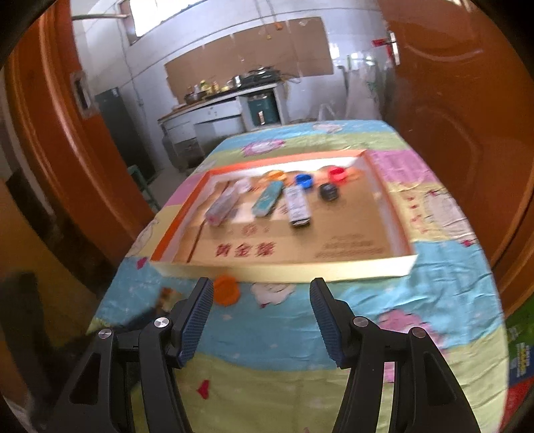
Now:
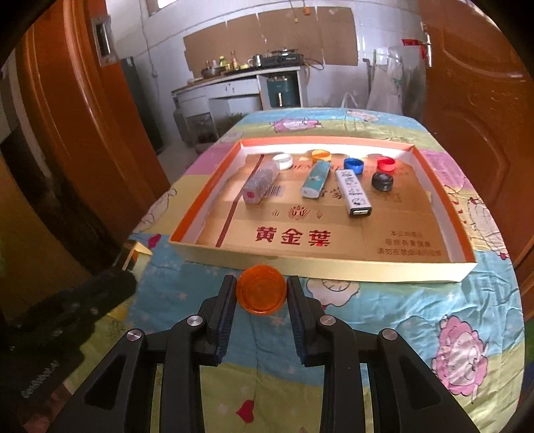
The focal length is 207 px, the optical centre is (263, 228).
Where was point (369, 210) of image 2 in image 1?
[308, 220]
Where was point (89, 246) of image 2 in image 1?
[90, 270]
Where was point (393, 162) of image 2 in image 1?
[342, 170]
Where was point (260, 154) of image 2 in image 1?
[227, 180]
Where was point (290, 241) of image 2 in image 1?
[241, 254]
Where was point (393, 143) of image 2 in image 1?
[346, 151]
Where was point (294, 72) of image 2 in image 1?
[272, 90]
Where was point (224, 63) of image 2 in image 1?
[205, 87]
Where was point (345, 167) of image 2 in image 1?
[296, 183]
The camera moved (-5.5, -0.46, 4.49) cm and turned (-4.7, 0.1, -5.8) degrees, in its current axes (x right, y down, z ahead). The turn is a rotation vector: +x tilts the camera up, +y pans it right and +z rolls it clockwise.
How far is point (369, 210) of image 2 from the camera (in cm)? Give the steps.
Same point in image 1: (308, 220)
Lens distortion: too large to triangulate
Depth ≈ 19.5 cm
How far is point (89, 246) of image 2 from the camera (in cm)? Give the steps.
Same point in image 1: (90, 270)
Lens distortion: too large to triangulate
Depth ≈ 20.4 cm
